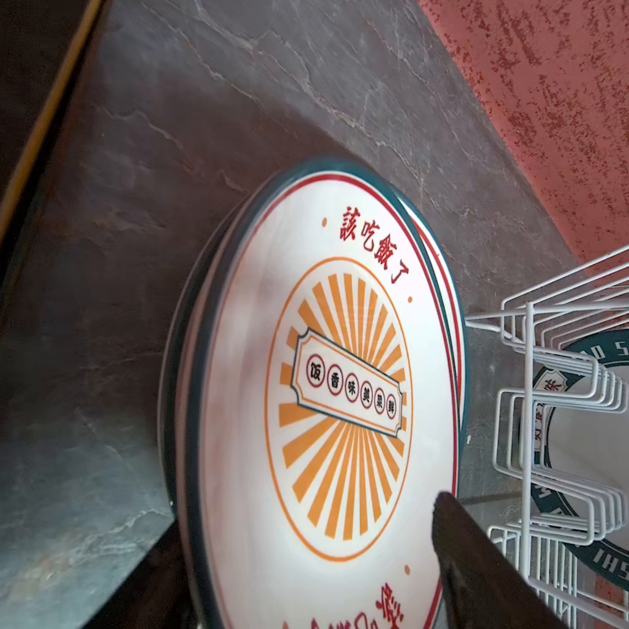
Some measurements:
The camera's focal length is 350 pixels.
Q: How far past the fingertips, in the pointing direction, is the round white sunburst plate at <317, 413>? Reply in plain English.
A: The round white sunburst plate at <317, 413> lies ahead of the gripper tips, along the gripper axis, by 5.9 cm.
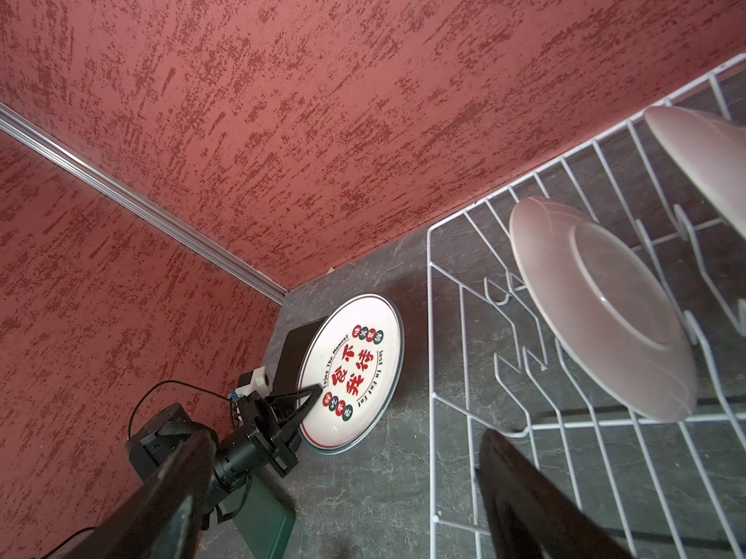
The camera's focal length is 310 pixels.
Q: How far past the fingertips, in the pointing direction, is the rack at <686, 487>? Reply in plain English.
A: The rack at <686, 487> lies ahead of the gripper tips, along the gripper axis, by 7.0 cm.
